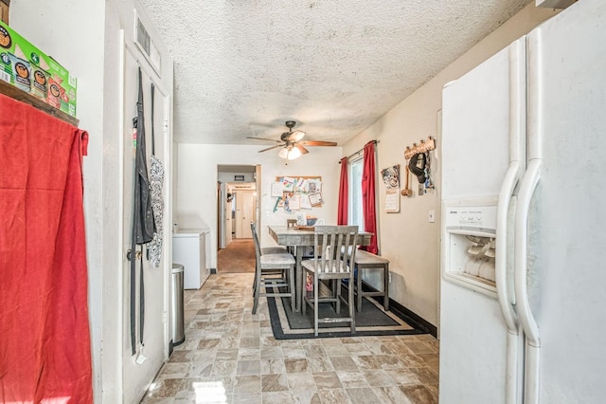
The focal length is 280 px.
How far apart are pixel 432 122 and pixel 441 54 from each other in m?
0.58

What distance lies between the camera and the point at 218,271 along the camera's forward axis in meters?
5.12

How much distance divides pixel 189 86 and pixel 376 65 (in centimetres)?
180

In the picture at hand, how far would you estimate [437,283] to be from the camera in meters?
2.48

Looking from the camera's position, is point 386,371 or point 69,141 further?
point 386,371

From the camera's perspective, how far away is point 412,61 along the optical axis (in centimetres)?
230

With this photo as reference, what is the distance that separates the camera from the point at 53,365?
1021 millimetres

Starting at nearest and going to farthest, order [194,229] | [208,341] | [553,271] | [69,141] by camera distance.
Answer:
[553,271] < [69,141] < [208,341] < [194,229]

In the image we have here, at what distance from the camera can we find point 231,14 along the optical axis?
1708mm

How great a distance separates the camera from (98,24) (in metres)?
1.18

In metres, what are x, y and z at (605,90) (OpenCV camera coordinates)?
(0.74, -0.27, 0.68)

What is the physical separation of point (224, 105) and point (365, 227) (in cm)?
243

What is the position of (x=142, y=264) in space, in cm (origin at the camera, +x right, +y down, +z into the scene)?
(-93, 36, 162)

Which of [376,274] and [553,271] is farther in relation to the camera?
[376,274]

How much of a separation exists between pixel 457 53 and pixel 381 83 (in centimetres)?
71

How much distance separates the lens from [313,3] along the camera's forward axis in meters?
1.62

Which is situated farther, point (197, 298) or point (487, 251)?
point (197, 298)

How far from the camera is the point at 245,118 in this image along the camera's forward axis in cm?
370

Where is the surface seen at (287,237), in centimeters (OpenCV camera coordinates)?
(-16, 36, 286)

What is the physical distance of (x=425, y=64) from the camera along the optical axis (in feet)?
7.70

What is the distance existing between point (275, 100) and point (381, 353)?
2669 millimetres

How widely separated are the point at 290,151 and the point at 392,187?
1.41m

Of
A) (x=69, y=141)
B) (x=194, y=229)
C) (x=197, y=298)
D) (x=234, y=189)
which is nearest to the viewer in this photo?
(x=69, y=141)
